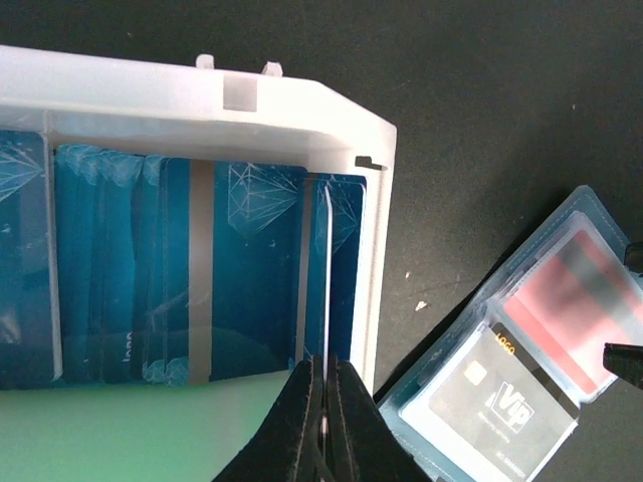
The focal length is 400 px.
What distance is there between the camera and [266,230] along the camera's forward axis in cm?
13.8

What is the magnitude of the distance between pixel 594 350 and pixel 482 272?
7.9cm

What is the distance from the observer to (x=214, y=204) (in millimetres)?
132

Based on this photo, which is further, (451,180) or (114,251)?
(451,180)

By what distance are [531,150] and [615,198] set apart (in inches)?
2.38

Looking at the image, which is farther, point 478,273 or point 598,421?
point 598,421

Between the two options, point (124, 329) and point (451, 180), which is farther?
point (451, 180)

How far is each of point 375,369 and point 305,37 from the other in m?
0.15

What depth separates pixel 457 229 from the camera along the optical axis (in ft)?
0.61

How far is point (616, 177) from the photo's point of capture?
0.20 meters

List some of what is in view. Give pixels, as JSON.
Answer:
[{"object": "white bin", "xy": [384, 211]}, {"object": "blue card", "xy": [325, 271]}]

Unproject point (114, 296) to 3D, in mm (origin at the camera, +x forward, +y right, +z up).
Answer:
(129, -69, -17)

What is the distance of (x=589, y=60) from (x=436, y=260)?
120 mm

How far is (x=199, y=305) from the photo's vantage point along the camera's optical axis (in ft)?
0.45

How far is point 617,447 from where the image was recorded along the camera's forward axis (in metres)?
0.24

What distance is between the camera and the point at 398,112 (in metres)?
0.17

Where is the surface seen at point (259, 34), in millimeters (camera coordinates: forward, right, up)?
(149, -24, 80)

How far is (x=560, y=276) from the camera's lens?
190mm
